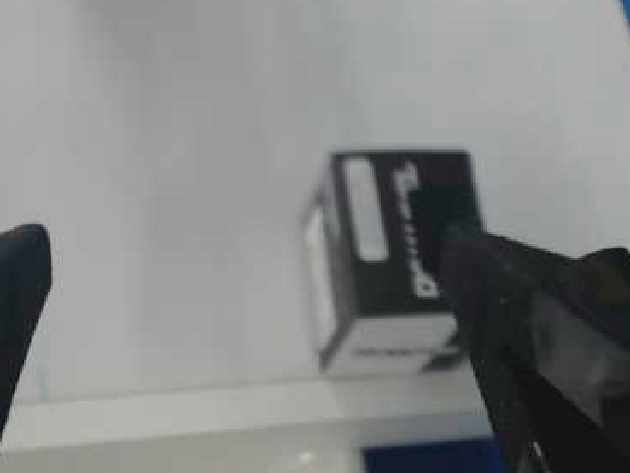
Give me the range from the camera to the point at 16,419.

roughly 35.0 centimetres

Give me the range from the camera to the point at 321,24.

roughly 43.9 centimetres

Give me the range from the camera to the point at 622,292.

roughly 11.8 centimetres

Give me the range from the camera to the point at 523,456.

roughly 13.2 centimetres

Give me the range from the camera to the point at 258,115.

roughly 41.6 centimetres

